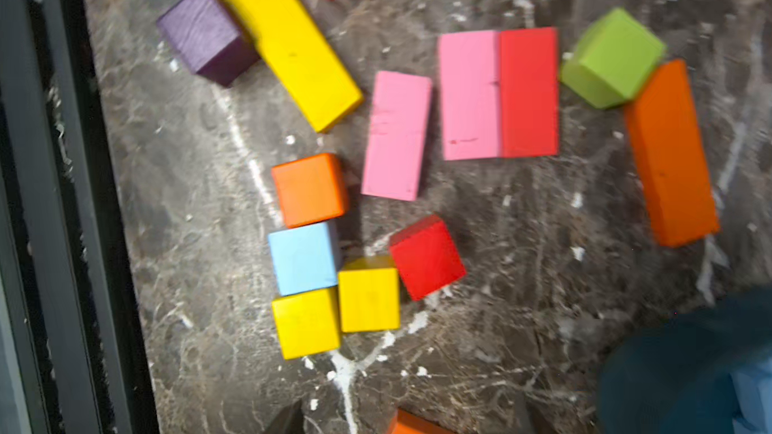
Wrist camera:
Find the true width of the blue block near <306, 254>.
Roughly 33 millimetres.
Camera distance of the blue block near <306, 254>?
Looks like 186 millimetres.
